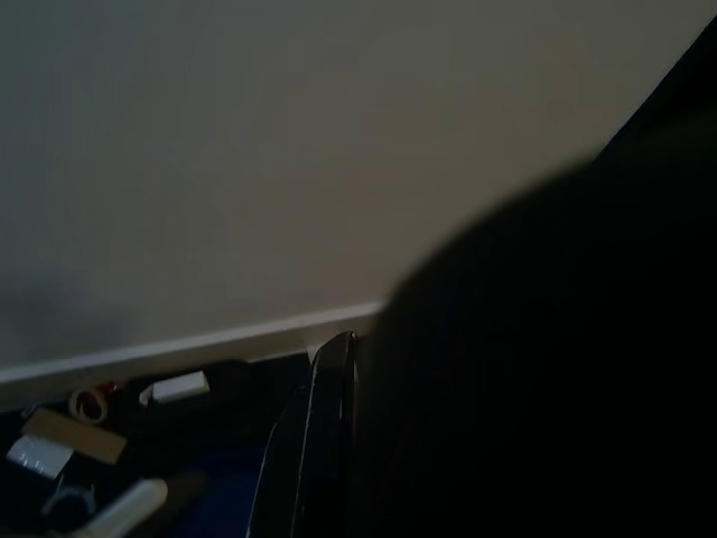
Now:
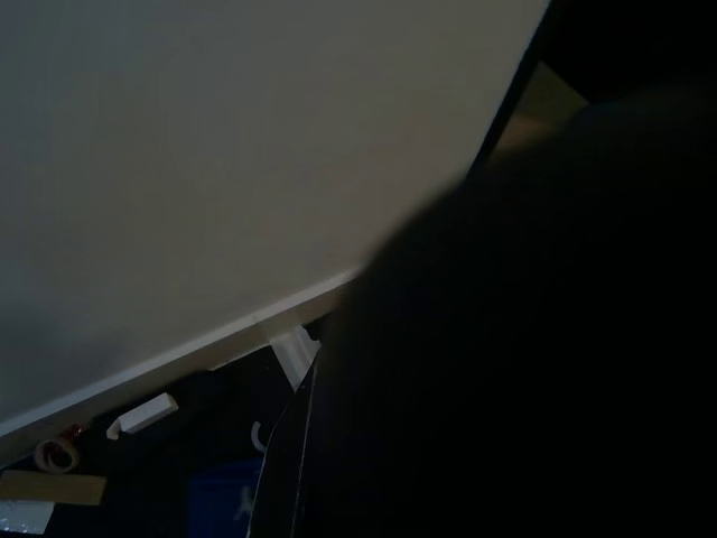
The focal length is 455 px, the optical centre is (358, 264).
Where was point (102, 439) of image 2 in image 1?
[132, 402]
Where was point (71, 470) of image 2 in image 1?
[99, 422]
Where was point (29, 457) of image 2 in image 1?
[64, 401]
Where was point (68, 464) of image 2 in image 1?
[97, 417]
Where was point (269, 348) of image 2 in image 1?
[306, 354]
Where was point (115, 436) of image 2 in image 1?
[145, 402]
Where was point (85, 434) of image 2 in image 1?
[118, 393]
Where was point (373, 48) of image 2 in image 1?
[486, 98]
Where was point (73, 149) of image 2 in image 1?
[202, 130]
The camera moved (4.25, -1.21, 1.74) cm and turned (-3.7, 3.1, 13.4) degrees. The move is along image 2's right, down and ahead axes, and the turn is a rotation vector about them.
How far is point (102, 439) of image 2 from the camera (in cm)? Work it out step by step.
In image 1: (132, 402)
Lens distortion: small
Corrected for the turn = (132, 402) rotated by (3.7, -3.1, -13.4) degrees = (141, 425)
Disparity in x = 141 - 102 = 39 px
Pixels from centre = 141 - 358 = -217 px
Depth = (focal length * move right - pixels from centre * move ahead) / disparity = (455 * 4.25 - (-217) * 1.74) / 39 = (1933.75 - (-377.58)) / 39 = 2311.33 / 39 = 59.3 cm
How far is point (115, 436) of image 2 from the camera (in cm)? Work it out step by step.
In image 1: (145, 402)
Lens distortion: small
Corrected for the turn = (145, 402) rotated by (3.7, -3.1, -13.4) degrees = (154, 422)
Disparity in x = 154 - 115 = 39 px
Pixels from centre = 154 - 358 = -204 px
Depth = (focal length * move right - pixels from centre * move ahead) / disparity = (455 * 4.25 - (-204) * 1.74) / 39 = (1933.75 - (-354.96)) / 39 = 2288.71 / 39 = 58.7 cm
